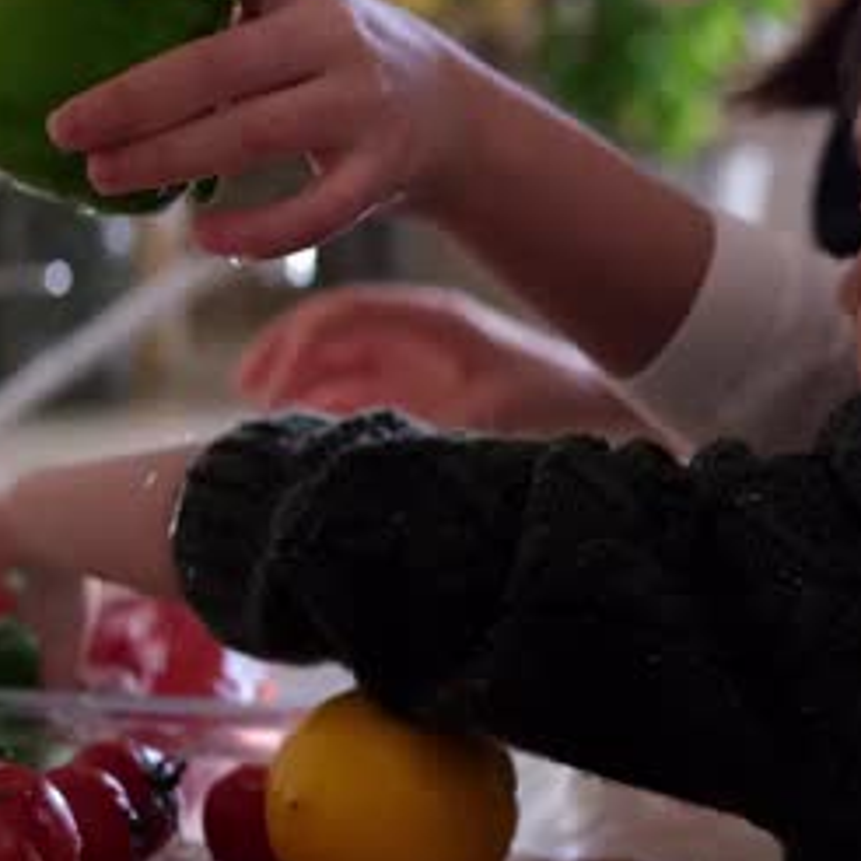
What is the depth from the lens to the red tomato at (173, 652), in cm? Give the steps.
Edge pixels: (87, 647), (263, 679)
Physical span across the view: about 7.2 cm
Span in the image = sqrt((263 - 87)^2 + (679 - 647)^2) = 179 px
Focal length: about 2880 px
Depth = focal length * physical span / span in the image = 2880 * 7.2 / 179 = 115.8 cm
